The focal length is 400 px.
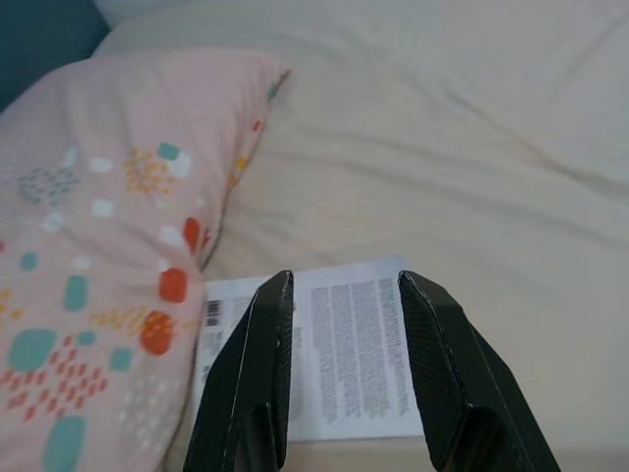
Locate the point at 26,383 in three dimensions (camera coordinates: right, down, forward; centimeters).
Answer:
(-20.3, 10.8, 28.2)

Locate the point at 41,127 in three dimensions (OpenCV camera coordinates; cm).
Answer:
(-29.3, -11.1, 42.9)

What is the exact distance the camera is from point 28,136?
422 millimetres

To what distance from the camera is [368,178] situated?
460 millimetres

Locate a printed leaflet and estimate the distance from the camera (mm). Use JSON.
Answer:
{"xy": [349, 360], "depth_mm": 341}

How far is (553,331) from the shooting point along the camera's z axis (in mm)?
324

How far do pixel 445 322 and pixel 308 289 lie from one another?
301 millimetres

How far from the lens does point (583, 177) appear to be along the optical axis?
1.339 ft

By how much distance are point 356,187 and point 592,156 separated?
0.818 feet

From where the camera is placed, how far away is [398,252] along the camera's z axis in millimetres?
396

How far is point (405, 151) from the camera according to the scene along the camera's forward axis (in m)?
0.474

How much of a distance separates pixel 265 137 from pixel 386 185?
0.193m

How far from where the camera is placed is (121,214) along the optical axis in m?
0.352

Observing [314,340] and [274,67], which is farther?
[274,67]

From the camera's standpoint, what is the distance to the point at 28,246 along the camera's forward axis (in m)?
0.327

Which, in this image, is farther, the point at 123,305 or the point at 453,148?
the point at 453,148

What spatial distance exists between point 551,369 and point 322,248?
0.731 ft

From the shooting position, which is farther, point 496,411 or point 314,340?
point 314,340
